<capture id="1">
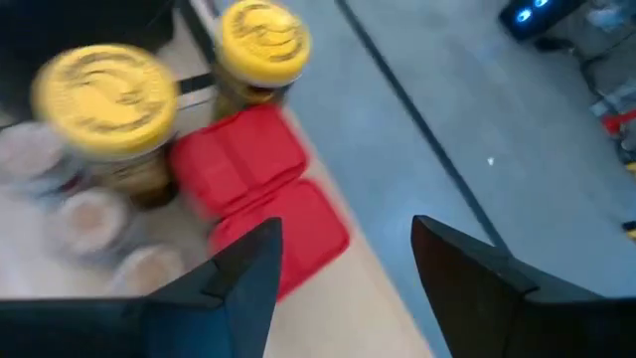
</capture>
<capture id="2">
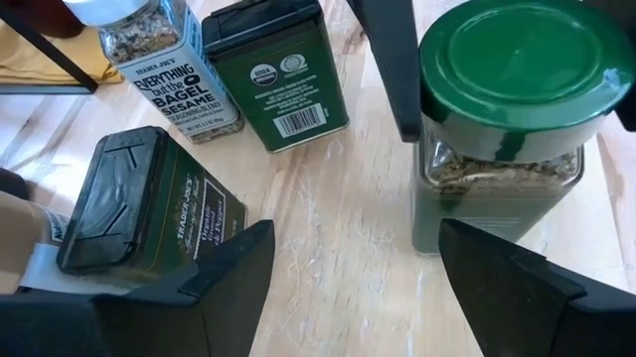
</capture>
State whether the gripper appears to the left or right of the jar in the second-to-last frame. right
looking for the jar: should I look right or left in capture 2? right
